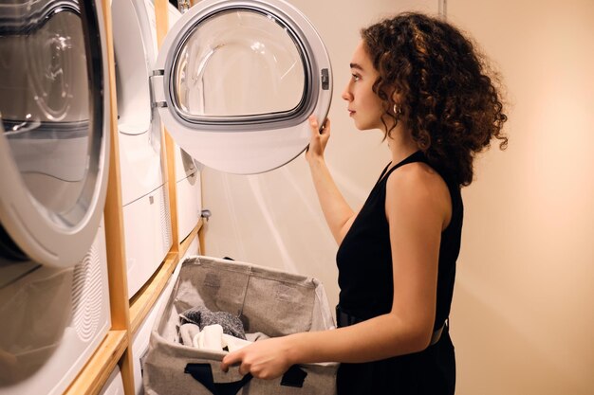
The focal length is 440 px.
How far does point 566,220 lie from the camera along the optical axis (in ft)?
7.39

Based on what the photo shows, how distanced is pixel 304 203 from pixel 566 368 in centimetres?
165

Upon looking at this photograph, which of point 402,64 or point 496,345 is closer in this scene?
point 402,64

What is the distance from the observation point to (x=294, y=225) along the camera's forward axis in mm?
2264

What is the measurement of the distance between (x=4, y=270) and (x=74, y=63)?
342mm

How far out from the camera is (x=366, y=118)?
1012 mm

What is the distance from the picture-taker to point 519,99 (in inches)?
86.4

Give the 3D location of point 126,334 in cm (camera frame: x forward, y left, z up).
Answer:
(94, 37, -29)

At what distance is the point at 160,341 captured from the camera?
0.87 meters

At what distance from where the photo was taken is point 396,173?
0.88m

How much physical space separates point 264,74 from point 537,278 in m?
1.78

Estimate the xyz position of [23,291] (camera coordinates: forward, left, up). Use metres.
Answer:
(0.57, 0.35, -0.12)

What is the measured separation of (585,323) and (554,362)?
261 mm

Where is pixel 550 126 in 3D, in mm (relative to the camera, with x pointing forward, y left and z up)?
(2193, -1264, 354)

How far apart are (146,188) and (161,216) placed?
21cm

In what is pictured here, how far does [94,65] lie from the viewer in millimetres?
742

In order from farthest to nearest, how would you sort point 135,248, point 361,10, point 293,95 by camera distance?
point 361,10 > point 293,95 > point 135,248

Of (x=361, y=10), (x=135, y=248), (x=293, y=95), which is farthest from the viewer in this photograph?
(x=361, y=10)

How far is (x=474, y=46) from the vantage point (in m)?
1.01

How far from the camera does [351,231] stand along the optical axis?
3.25 feet

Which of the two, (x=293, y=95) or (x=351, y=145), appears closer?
(x=293, y=95)

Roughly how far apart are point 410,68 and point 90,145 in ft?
2.01

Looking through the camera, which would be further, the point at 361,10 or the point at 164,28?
the point at 361,10
